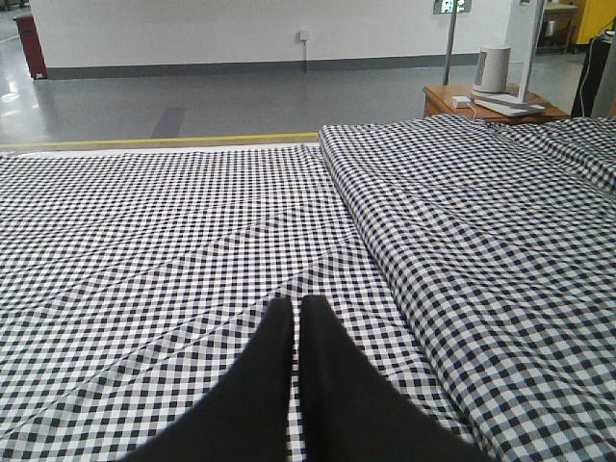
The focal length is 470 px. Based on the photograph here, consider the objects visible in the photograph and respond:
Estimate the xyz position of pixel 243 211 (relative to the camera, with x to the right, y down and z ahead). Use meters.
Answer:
(-0.128, 0.004, 1.120)

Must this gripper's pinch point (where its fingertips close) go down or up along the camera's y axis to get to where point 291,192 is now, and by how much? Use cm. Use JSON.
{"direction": "up", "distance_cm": 7.2}

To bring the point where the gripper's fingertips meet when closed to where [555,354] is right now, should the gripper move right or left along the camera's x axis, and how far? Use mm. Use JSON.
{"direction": "right", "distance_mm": 317}

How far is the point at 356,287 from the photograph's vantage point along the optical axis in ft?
2.801

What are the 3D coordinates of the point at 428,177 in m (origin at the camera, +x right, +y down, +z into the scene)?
(0.299, -0.073, 1.084)

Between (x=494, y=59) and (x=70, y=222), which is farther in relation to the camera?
(x=494, y=59)

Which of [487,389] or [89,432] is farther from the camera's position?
[89,432]

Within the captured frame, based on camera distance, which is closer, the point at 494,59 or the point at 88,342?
the point at 88,342

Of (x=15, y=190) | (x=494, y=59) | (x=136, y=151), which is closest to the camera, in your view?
(x=15, y=190)

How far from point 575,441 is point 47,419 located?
0.613 metres

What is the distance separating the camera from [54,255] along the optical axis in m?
0.973

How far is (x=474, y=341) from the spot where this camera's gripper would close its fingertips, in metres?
0.563

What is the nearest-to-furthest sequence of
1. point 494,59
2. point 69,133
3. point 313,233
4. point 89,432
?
point 89,432 → point 313,233 → point 494,59 → point 69,133

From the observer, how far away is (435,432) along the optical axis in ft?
0.211

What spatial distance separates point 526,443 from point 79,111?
4.013 meters

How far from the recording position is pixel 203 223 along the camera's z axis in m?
1.072

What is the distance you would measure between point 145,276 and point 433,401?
1.799 feet

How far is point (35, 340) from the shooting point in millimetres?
752

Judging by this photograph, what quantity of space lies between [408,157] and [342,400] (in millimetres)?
1164

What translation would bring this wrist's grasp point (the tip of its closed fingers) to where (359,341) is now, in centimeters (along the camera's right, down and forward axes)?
(9.6, 17.3, 61.4)

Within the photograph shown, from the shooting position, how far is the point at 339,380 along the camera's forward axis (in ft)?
0.259

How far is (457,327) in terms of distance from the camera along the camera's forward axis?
2.118 ft

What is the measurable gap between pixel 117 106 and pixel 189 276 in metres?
3.402

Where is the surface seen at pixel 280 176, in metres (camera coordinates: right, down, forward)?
(-0.046, -0.091, 1.296)

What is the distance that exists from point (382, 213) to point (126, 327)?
20.10 inches

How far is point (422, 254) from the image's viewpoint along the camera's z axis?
800mm

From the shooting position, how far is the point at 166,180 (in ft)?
4.229
